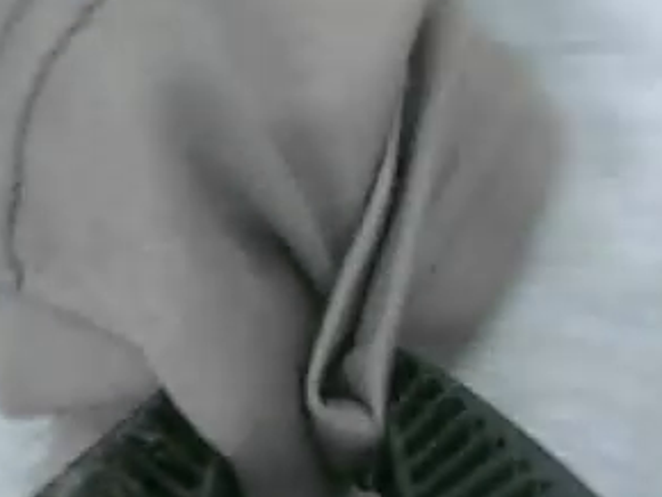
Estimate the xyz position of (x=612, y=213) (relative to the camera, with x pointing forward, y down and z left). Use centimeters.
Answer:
(18.3, -0.6, -5.0)

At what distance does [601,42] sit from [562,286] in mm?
44

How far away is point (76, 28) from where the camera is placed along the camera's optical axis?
0.133 meters

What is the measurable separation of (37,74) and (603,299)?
0.353 ft

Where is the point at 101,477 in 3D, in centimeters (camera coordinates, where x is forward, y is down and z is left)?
(10.5, 2.3, 2.3)

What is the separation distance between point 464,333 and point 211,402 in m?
0.070

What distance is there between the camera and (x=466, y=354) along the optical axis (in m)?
0.186

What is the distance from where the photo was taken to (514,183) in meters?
0.173

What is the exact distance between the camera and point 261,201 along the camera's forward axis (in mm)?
137

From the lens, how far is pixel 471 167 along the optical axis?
0.541 ft

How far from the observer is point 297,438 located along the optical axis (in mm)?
131

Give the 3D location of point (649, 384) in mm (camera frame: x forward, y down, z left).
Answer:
(194, 26, -60)

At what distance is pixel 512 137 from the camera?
6.66 inches

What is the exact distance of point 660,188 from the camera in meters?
0.182

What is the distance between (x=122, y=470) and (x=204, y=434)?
0.047ft

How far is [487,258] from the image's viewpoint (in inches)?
6.93

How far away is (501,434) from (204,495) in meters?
0.032
